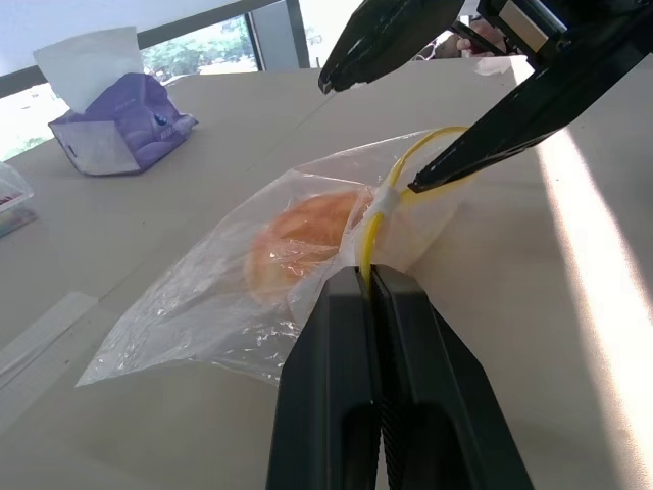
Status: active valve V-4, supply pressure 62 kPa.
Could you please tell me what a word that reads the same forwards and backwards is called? It is called a palindrome.
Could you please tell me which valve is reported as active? The active valve is V-4.
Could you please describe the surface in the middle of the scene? It is a plain, light greyish-beige tabletop.
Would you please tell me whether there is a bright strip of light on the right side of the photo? Yes, a bright strip of light runs down the right side.
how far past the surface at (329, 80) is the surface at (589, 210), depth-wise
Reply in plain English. The gap is 12.4 centimeters.
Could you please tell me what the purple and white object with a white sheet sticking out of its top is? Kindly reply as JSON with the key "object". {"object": "pack of tissues"}
